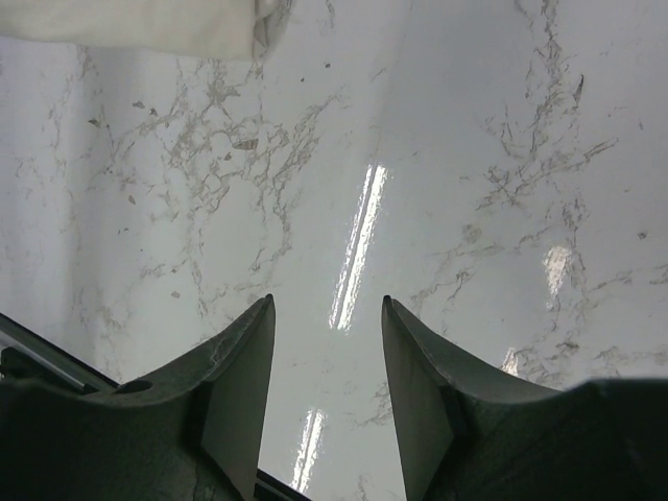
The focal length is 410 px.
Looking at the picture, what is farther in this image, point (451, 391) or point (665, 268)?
point (665, 268)

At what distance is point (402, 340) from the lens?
0.107 m

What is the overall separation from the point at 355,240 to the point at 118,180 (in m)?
0.259

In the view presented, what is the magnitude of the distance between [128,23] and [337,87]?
0.157 metres

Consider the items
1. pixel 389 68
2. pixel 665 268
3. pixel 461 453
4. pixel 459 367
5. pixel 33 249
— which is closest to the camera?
pixel 461 453

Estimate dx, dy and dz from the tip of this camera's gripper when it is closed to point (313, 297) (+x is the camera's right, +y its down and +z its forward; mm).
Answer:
(-13, 18, 189)

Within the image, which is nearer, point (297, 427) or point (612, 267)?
point (612, 267)

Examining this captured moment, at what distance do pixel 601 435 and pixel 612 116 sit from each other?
0.263 meters

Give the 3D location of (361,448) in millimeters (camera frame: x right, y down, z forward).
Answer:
(25, 167, 345)

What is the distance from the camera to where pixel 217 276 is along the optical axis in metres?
0.376

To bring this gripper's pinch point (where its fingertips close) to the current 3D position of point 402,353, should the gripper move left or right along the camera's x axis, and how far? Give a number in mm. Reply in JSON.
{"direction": "right", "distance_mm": 20}

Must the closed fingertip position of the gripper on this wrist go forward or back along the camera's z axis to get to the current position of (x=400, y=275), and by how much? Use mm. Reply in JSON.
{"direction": "forward", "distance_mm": 155}

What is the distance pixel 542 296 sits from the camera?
0.267m

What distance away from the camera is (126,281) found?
0.429m

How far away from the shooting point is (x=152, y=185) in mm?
390

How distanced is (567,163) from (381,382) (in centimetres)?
20.6

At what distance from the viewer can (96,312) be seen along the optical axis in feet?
1.505

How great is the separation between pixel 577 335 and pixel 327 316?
0.179 metres

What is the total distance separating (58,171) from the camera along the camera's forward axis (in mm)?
444

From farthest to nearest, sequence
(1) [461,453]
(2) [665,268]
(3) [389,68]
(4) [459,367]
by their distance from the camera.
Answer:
(3) [389,68], (2) [665,268], (4) [459,367], (1) [461,453]

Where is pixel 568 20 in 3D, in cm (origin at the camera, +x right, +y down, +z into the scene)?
(13.8, -13.5, 23.6)

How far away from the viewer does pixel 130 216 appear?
0.410m

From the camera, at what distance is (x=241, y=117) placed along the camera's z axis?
0.337 m

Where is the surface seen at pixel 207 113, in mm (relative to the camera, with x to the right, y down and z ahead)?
(-108, -119, 351)

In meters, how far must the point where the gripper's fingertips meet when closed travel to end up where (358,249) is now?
0.169

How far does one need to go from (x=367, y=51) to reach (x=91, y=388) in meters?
0.483

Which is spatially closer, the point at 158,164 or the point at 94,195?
the point at 158,164
